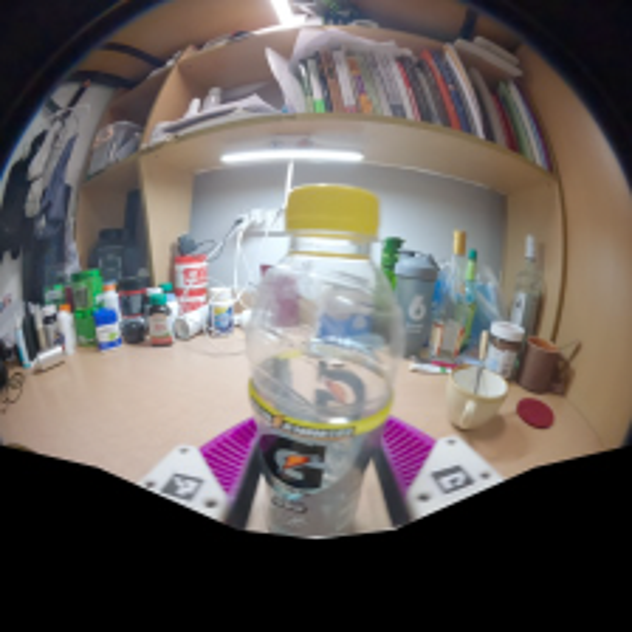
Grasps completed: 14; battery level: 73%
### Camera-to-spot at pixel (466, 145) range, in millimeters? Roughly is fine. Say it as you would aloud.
three hundred twenty-two millimetres

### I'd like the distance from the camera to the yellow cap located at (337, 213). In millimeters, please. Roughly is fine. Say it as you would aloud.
seventy-nine millimetres

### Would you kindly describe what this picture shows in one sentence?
A gripper with purple fingers is around a clear bottle with a yellow lid at a wooden desk, with assorted bottles and mugs behind it and a shelf of books above.

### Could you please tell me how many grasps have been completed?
14 grasps

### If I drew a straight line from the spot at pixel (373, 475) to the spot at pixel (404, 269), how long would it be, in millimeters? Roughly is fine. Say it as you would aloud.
three hundred eighty millimetres

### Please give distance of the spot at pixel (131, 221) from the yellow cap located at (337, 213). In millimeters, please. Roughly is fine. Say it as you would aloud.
one thousand eighty-one millimetres

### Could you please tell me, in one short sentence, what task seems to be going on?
The gripper seems to be grasping or picking up a plastic bottle from the desk.

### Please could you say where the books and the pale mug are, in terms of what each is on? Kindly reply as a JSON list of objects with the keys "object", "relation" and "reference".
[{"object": "books", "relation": "on", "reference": "shelf"}, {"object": "pale mug", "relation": "on", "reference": "desk"}]

